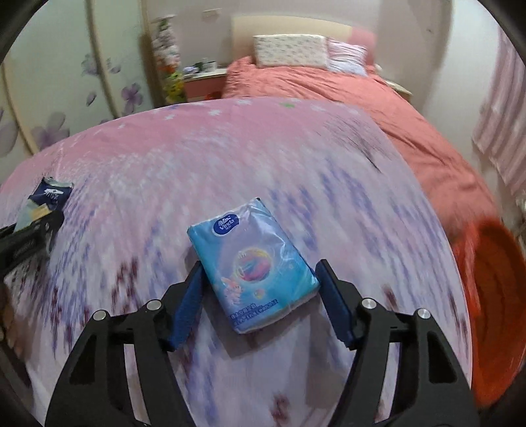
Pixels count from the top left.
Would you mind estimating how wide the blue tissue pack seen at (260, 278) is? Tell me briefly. The physical width of the blue tissue pack seen at (260, 278) comes out to 5.0 cm.
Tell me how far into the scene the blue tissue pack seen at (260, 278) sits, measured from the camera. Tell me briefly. Measured from the camera, the blue tissue pack seen at (260, 278) is 10.1 cm away.
